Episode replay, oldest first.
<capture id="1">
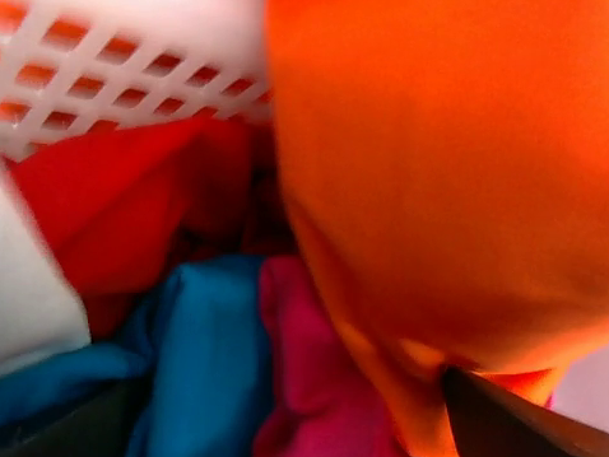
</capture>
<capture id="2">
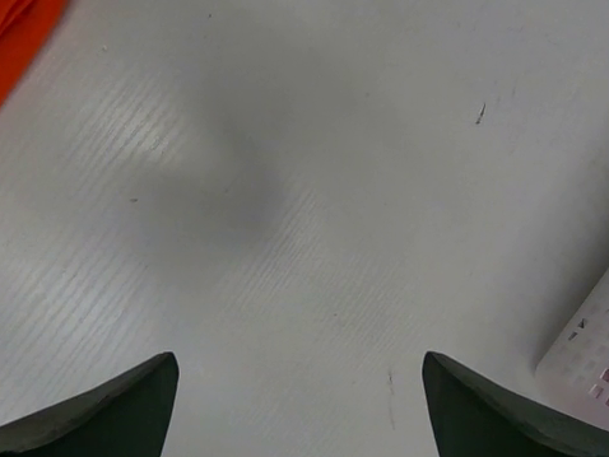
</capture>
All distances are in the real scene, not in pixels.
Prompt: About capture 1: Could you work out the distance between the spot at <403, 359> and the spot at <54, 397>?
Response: 0.078m

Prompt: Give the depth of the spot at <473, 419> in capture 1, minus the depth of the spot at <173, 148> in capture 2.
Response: -0.128m

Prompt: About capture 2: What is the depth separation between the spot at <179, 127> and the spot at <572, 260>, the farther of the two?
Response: 0.059m

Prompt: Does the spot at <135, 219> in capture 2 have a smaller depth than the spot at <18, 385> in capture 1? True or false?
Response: false

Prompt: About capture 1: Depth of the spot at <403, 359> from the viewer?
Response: 0.124m

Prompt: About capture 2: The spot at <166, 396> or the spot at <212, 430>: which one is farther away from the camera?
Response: the spot at <212, 430>

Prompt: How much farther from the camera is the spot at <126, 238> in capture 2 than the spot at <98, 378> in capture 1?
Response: 0.140m

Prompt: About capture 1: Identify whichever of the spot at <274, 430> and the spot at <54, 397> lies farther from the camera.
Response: the spot at <274, 430>

